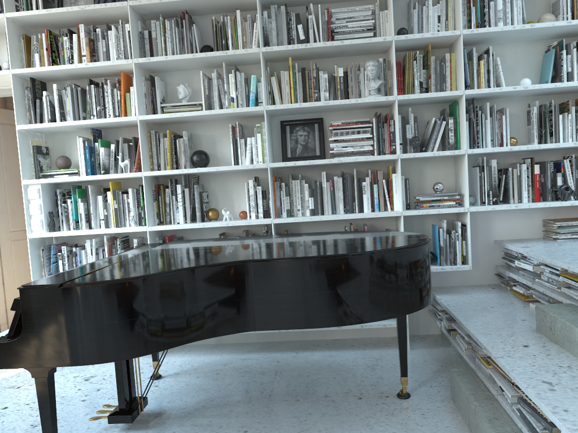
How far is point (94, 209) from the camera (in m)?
3.557
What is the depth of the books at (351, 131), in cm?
339.8
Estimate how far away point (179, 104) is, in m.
3.462
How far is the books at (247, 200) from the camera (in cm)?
348.9
